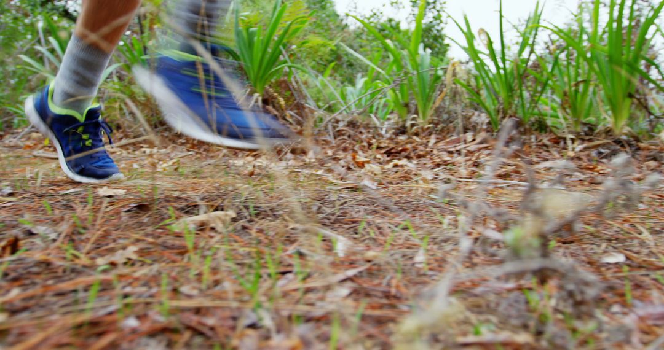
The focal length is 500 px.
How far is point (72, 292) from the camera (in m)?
0.460
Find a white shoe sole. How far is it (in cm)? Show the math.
Pixel: (189, 117)
Endpoints: (132, 69), (289, 142)
Size in the image = sqrt((289 - 132)^2 + (142 - 69)^2) = 173 px
Real size ≈ 27.0 cm
Distance from the camera = focal length * real size / size in the image = 500 * 27.0 / 173 = 78.0 cm
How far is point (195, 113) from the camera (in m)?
0.778
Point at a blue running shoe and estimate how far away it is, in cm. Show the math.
Pixel: (206, 104)
Endpoints: (134, 67), (284, 142)
Size in the image = sqrt((284 - 134)^2 + (142 - 67)^2) = 168 px
Real size ≈ 26.6 cm
Distance from the camera = focal length * real size / size in the image = 500 * 26.6 / 168 = 79.2 cm
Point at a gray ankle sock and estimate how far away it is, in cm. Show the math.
Pixel: (79, 75)
Endpoints: (67, 108), (90, 44)
Size in the image = sqrt((90 - 67)^2 + (108 - 44)^2) = 68 px
Real size ≈ 10.6 cm
Distance from the camera = focal length * real size / size in the image = 500 * 10.6 / 68 = 77.9 cm
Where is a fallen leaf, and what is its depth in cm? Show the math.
Pixel: (206, 221)
Endpoints: (174, 225), (237, 215)
Size in the image = sqrt((237 - 174)^2 + (225 - 215)^2) = 64 px
Real size ≈ 8.0 cm
Distance from the camera = focal length * real size / size in the image = 500 * 8.0 / 64 = 62.5 cm
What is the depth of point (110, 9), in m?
0.695
